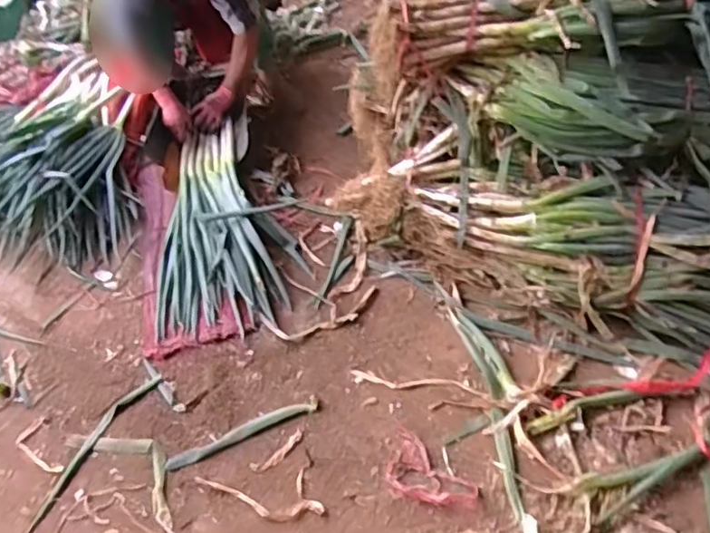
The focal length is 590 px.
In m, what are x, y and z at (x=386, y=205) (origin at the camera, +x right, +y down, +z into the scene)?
(0.078, -0.154, 1.503)

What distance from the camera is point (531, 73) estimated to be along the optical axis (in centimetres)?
131.0

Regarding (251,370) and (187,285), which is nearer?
(251,370)

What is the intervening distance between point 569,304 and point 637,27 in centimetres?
58.5

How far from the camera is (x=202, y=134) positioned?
1.987 metres

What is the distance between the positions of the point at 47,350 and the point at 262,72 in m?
1.146

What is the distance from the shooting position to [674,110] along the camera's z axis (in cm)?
125.1

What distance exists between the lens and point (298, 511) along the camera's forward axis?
1.224 meters

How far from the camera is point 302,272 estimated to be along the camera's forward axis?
1.608m

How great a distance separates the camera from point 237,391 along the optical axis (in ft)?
4.610

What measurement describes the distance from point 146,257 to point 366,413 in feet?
2.617

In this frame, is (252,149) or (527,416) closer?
(527,416)

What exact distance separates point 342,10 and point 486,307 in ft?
4.950

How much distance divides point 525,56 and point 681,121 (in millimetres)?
343

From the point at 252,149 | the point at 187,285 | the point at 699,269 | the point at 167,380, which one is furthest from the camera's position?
the point at 252,149

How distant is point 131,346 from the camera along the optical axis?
1.507 meters

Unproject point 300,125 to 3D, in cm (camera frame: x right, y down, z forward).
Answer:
(-18.6, -47.5, 198.9)

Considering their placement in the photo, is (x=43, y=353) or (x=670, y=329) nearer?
(x=670, y=329)

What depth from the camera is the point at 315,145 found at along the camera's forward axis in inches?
76.96

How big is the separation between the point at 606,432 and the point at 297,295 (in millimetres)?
782

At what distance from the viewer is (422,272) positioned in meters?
1.567

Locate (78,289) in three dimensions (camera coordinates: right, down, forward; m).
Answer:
(-0.789, 0.066, 1.647)

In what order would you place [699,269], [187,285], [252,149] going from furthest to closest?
[252,149]
[187,285]
[699,269]
